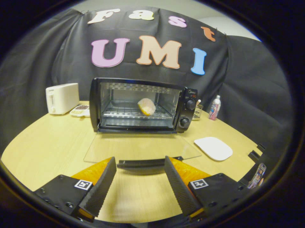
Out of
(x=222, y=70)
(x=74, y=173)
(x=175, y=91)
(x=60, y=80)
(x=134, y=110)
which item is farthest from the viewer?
(x=222, y=70)

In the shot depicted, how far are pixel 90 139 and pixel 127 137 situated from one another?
128mm

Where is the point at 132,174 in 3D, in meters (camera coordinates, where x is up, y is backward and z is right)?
(-0.161, -0.196, -0.043)

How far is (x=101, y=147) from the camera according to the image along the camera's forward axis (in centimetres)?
26.2

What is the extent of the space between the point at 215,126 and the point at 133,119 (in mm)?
497

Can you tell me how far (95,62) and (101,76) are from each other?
15.5cm

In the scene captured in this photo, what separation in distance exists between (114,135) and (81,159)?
0.510ft

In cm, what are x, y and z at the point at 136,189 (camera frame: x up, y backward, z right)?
(-17.6, -15.7, -2.9)

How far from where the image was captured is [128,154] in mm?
257

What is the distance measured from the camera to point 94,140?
0.281m

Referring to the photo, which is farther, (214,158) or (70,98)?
(70,98)

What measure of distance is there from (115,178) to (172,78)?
2.728 ft

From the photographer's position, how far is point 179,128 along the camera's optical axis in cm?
38.8

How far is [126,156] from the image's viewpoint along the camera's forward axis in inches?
9.77

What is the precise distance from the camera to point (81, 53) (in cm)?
54.2

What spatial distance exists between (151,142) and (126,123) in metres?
0.113

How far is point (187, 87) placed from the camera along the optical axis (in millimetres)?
329

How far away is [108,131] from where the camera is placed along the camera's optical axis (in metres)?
0.310

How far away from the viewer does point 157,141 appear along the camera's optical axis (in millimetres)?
345

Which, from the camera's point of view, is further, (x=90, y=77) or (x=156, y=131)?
(x=90, y=77)

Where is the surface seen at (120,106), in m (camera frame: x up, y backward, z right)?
(0.043, -0.472, -0.151)

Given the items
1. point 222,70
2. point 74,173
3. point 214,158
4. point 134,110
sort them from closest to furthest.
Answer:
point 74,173 < point 214,158 < point 134,110 < point 222,70

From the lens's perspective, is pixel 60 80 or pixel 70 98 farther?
pixel 60 80
